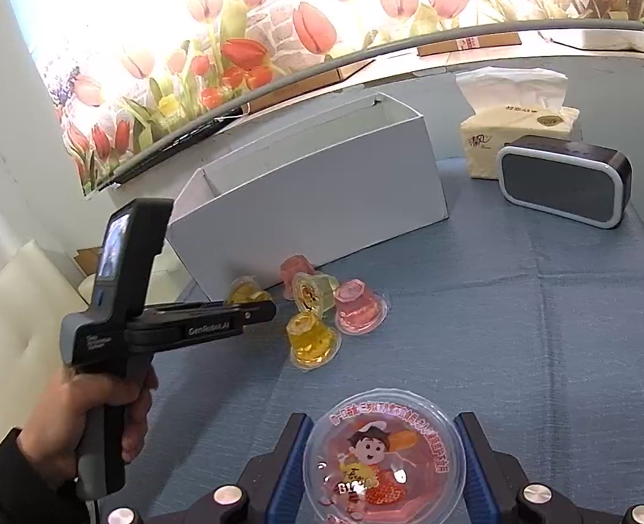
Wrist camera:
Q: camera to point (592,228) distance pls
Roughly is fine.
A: 290 millimeters
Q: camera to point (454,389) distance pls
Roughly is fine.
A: 225 millimeters
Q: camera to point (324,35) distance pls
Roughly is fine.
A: 539 millimeters
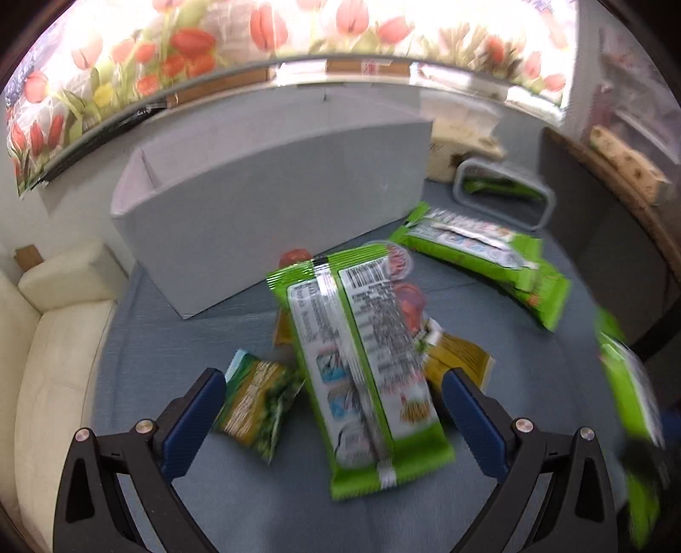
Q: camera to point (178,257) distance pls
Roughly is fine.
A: 166 millimeters
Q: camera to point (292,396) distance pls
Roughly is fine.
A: 153 millimeters
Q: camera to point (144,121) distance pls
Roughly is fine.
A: 343 millimeters
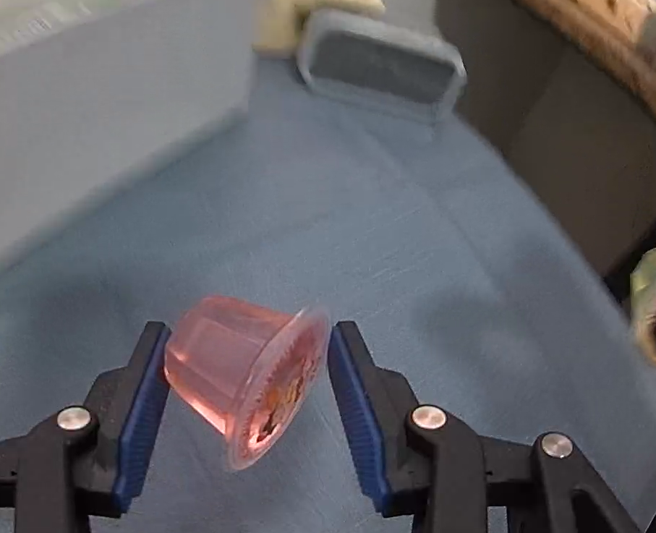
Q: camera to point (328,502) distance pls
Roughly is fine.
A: 180 millimeters
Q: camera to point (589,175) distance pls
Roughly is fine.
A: 1126 millimeters
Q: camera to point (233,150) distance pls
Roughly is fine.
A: 289 millimeters
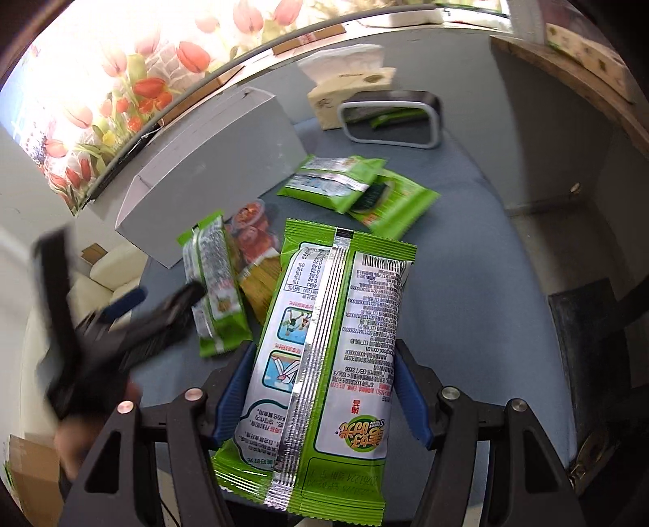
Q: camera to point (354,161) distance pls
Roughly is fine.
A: 257 millimeters
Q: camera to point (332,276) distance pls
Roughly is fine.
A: 127 millimeters
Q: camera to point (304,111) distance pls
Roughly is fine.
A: 489 millimeters
